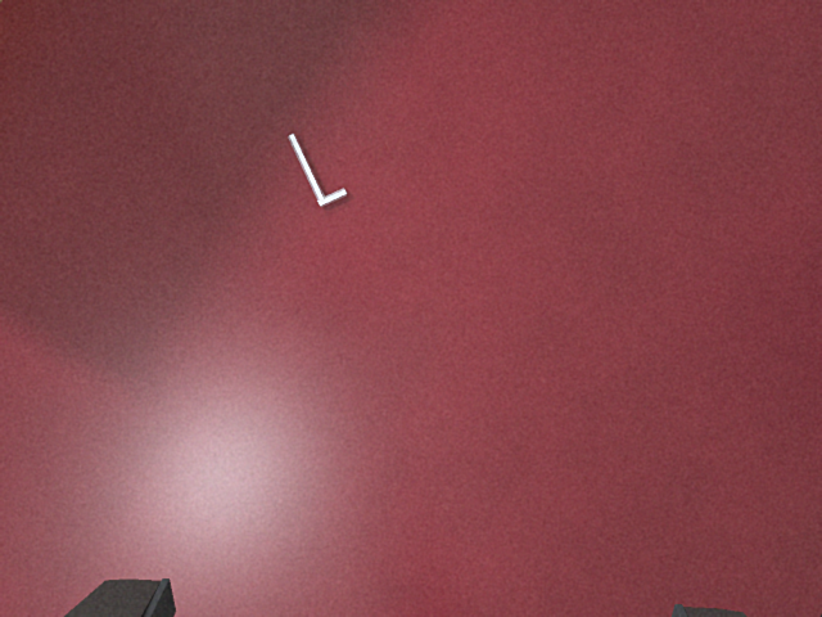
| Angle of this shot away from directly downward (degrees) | 12 |
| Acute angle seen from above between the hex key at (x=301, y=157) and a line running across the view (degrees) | 66 |
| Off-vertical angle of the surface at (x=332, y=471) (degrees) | 90 |
